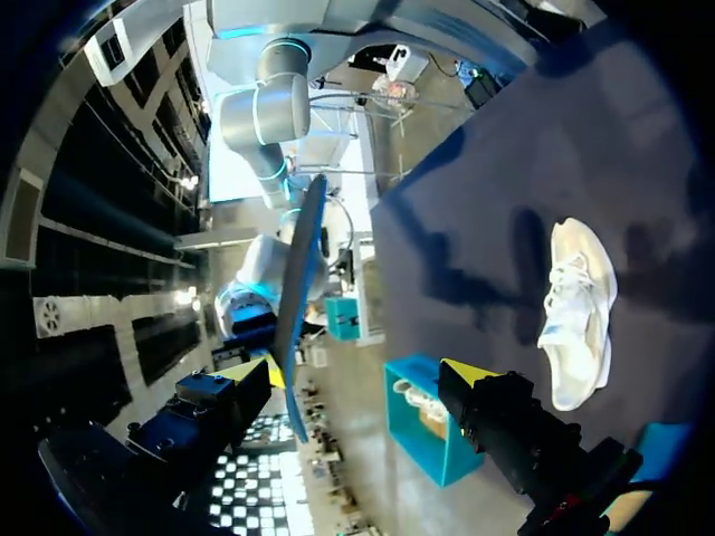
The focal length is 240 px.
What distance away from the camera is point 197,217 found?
6444 millimetres

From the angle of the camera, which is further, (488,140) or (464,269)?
(464,269)

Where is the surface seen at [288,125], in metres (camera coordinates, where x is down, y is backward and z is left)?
(-0.256, -0.339, 0.115)

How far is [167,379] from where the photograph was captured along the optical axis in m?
4.548

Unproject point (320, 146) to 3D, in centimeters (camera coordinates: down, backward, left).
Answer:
(-213.4, -353.7, 59.2)

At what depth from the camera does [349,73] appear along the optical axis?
2.006m

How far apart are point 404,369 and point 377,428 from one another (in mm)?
3872

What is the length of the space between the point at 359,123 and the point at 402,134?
3.370ft

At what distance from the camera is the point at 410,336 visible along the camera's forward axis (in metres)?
0.843

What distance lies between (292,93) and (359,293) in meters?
1.335

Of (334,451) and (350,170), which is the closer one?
(350,170)

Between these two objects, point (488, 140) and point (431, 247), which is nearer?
point (488, 140)

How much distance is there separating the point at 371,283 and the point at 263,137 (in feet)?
8.059

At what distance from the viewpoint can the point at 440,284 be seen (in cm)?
65.5

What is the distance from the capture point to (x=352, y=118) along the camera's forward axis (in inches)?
113.75

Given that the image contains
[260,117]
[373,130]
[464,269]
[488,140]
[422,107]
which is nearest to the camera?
[260,117]

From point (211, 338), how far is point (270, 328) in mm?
8544

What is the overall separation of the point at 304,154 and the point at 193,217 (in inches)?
206.68

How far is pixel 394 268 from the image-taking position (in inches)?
36.77

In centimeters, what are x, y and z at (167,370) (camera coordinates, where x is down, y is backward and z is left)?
(271.1, -465.0, 529.3)

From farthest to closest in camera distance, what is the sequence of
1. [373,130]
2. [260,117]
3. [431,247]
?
1. [373,130]
2. [431,247]
3. [260,117]

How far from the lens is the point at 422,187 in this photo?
0.685 metres

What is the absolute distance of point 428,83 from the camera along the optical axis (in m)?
1.494
